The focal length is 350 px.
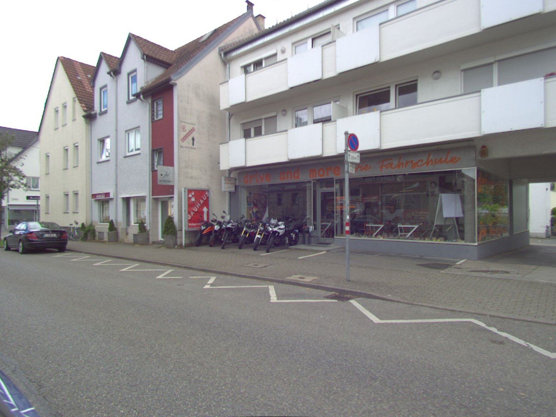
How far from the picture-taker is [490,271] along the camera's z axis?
8.44 meters

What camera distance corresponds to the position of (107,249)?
642 inches

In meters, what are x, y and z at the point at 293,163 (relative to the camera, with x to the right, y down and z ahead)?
(0.61, -1.79, 14.15)

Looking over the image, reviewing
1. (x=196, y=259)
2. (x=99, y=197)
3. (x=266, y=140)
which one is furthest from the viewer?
(x=99, y=197)

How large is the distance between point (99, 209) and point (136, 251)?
25.8 ft

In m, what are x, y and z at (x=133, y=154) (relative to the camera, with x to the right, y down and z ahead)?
(-7.66, -2.77, 18.22)

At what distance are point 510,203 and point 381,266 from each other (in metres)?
8.13

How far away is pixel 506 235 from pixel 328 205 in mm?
10997

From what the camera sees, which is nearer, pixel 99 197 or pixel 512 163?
pixel 512 163

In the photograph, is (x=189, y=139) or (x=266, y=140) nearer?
(x=266, y=140)

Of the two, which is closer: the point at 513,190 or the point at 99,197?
the point at 513,190

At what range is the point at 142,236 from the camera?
1663 centimetres

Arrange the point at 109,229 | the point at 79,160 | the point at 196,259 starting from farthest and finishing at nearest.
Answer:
the point at 79,160 > the point at 109,229 > the point at 196,259

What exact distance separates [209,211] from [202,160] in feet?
7.91

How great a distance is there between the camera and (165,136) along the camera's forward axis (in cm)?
1614

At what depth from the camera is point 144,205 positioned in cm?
1780

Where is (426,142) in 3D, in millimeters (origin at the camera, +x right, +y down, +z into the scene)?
(4287, -1860, 10051)

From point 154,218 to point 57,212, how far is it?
1182 centimetres

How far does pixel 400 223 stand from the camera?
50.2ft

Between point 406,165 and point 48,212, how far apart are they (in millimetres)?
26189

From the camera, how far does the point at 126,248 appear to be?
1634 centimetres

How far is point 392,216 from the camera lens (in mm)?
17625

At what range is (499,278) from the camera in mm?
7492
